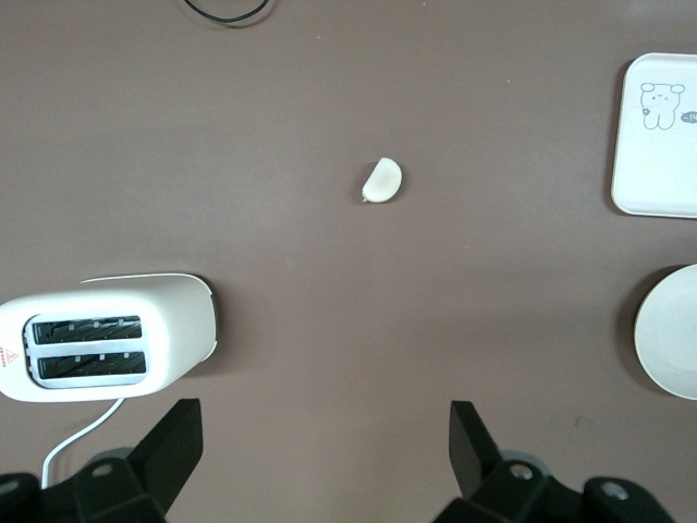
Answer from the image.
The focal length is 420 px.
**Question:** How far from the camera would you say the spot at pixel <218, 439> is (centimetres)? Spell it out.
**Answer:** Sixty-five centimetres.

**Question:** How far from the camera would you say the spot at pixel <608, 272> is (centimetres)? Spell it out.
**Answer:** Sixty-one centimetres.

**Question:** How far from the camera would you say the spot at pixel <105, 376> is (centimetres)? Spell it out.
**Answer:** Fifty centimetres.

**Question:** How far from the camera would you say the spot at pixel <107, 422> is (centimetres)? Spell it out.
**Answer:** Sixty-five centimetres.

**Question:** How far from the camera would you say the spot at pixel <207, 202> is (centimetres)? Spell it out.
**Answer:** Sixty-two centimetres.

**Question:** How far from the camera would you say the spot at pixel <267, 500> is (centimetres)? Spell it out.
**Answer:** Sixty-six centimetres.

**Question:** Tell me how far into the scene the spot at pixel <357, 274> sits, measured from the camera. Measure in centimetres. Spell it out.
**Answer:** Sixty-two centimetres.

